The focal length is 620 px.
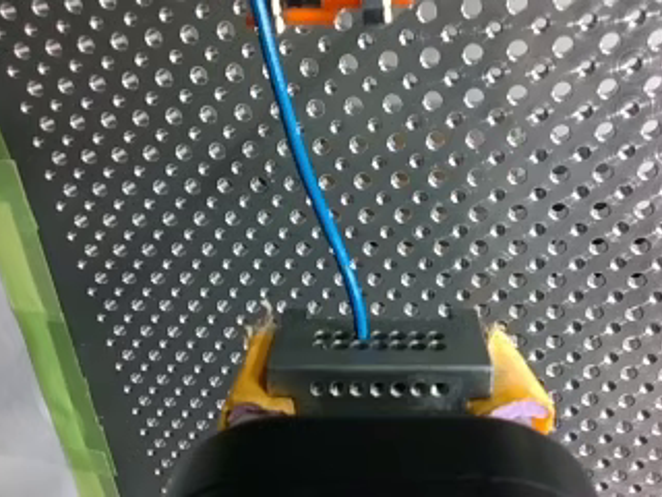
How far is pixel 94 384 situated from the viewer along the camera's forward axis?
1.504 feet

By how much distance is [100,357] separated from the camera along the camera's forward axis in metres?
0.444

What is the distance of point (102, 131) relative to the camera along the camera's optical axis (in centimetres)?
36.0

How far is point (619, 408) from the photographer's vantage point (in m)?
0.355

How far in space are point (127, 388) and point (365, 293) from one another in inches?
7.90

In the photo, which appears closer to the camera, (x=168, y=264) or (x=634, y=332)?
(x=634, y=332)

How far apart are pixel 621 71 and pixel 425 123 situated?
0.092 m

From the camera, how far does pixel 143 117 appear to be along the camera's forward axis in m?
0.352

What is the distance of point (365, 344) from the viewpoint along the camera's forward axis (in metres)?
0.115

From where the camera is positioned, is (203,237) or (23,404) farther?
(23,404)

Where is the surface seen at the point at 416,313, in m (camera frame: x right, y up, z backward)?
(0.050, -0.038, -0.362)

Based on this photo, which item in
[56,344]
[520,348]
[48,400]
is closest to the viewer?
[520,348]

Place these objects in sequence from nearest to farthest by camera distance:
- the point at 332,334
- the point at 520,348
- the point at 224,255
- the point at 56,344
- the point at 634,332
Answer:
the point at 332,334 < the point at 634,332 < the point at 520,348 < the point at 224,255 < the point at 56,344

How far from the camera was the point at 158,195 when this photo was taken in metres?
0.370

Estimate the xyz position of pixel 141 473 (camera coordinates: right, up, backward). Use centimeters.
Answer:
(-14.7, -17.5, -49.3)

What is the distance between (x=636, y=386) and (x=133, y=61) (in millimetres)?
328

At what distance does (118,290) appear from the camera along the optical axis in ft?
1.355

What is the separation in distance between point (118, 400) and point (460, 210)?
0.952ft

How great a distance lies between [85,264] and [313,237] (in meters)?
0.156

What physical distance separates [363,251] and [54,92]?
19.1 cm

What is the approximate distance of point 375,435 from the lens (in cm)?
8.1

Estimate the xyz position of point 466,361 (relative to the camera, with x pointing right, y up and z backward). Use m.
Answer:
(0.024, -0.020, -0.110)

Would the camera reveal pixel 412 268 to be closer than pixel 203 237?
Yes
